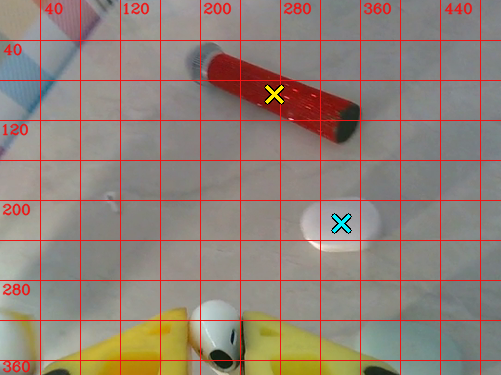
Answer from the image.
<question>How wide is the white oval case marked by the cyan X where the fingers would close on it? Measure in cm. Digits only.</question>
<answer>6.0</answer>
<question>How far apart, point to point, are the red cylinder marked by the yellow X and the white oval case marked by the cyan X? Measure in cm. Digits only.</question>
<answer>15.2</answer>
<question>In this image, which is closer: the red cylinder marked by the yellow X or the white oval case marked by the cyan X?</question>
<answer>white oval case</answer>
